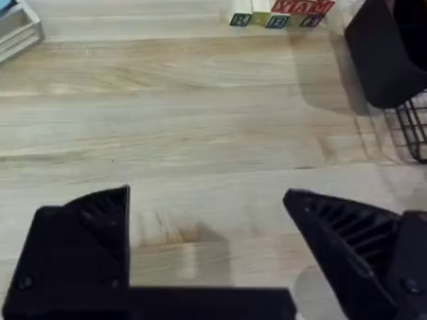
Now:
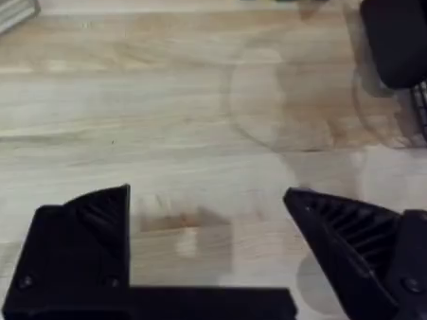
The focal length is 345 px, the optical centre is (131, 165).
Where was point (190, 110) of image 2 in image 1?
[187, 130]
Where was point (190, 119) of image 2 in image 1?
[187, 139]
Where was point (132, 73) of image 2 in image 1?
[131, 95]
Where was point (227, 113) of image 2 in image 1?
[222, 132]
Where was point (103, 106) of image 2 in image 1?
[104, 127]
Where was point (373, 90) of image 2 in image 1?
[360, 110]
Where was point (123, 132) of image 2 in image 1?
[123, 151]
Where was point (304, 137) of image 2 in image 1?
[296, 155]
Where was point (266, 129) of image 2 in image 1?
[260, 147]
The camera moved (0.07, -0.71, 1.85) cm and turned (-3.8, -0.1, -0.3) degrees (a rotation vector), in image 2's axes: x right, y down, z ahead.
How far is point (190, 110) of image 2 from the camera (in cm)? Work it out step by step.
In image 1: (187, 130)
Lens distortion: small
Without the rotation = (187, 130) rotated by (3.8, 0.1, 0.3) degrees = (188, 107)
Shift in y = 107 - 110 = -3 px, too small to triangulate
Estimated depth ~ 48.3 cm
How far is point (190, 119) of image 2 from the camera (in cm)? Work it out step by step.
In image 1: (187, 139)
Lens distortion: small
Without the rotation = (187, 139) rotated by (3.8, 0.1, 0.3) degrees = (188, 116)
Shift in y = 116 - 119 = -3 px, too small to triangulate
Estimated depth ~ 47.9 cm
